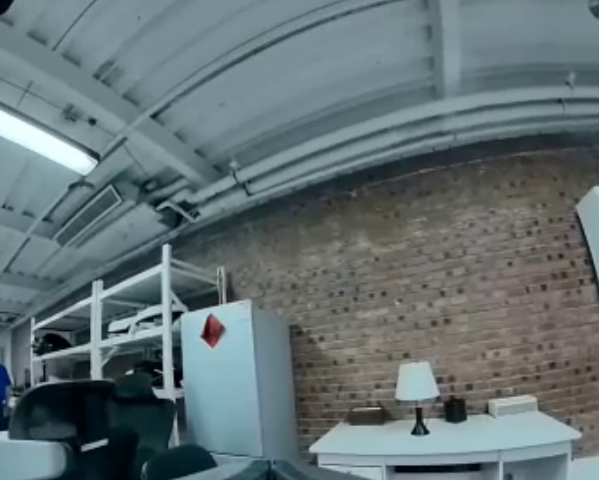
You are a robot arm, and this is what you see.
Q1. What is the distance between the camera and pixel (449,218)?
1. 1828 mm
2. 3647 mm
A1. 1

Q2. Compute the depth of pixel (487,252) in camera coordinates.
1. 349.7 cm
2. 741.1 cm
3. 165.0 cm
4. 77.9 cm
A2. 3

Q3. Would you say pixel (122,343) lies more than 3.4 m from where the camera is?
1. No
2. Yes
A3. 1

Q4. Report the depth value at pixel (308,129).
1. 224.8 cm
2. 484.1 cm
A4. 1

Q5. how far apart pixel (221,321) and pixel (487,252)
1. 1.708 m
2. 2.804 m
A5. 1

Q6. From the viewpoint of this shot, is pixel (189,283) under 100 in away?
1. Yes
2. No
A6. 1

